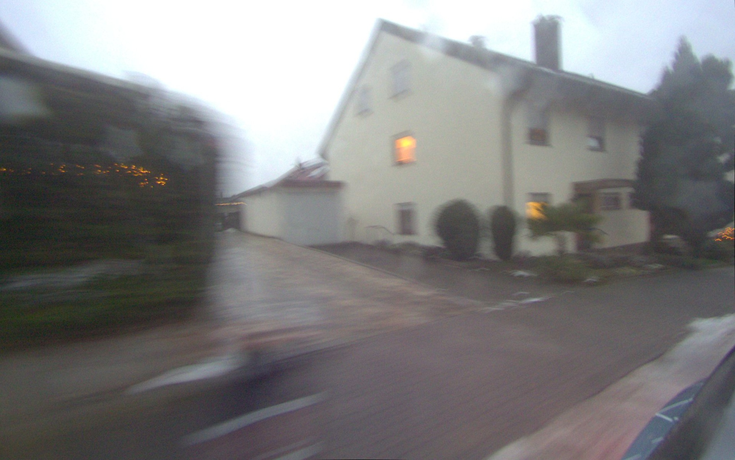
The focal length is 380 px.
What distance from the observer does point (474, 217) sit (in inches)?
409

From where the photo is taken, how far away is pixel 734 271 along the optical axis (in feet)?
36.8

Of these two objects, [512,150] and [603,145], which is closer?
[512,150]

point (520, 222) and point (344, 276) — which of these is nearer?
point (344, 276)

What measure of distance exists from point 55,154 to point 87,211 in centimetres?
46

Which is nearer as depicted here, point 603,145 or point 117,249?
point 117,249

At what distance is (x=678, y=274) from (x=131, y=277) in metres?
12.7

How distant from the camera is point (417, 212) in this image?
15.3m

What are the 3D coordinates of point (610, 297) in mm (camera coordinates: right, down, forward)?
(4732, 1318, 7250)

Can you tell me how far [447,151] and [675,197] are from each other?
24.5 ft

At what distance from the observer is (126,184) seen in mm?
3486

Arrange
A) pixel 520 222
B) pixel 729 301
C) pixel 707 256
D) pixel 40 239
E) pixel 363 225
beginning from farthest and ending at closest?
pixel 363 225
pixel 707 256
pixel 520 222
pixel 729 301
pixel 40 239

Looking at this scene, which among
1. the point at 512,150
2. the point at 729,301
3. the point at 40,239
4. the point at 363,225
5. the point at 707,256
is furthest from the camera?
the point at 363,225

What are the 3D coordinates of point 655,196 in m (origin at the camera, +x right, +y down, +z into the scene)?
(10.45, -0.99, 13.54)

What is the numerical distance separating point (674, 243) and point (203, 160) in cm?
1911

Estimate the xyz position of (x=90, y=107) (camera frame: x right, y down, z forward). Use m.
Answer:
(-2.05, -0.86, 2.87)

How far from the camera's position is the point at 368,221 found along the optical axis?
733 inches

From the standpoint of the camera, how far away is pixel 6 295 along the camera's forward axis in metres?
2.78

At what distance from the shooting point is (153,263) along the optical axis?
3.40 m

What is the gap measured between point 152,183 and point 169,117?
1.95ft

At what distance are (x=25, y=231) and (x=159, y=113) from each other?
1352 mm

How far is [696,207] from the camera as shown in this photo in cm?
1265

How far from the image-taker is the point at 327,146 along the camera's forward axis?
2197cm
